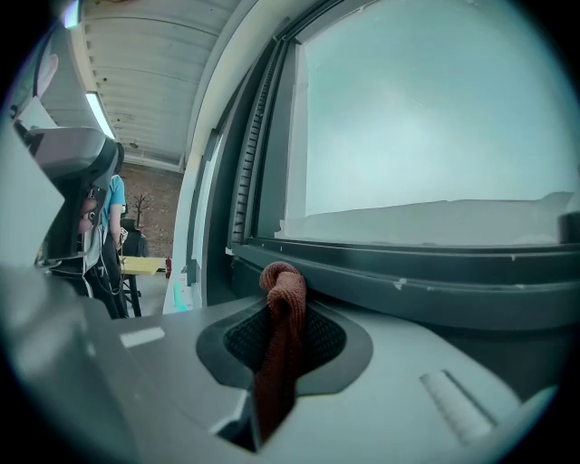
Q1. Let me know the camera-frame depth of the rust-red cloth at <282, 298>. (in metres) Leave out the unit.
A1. 0.081

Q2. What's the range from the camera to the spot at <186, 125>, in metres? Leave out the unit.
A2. 1.612

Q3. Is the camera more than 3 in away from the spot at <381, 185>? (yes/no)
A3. yes

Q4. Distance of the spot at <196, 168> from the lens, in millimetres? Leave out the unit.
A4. 2159

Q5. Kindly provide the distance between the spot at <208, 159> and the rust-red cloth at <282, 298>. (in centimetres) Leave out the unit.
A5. 207.6

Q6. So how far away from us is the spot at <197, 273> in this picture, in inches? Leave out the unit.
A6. 57.8

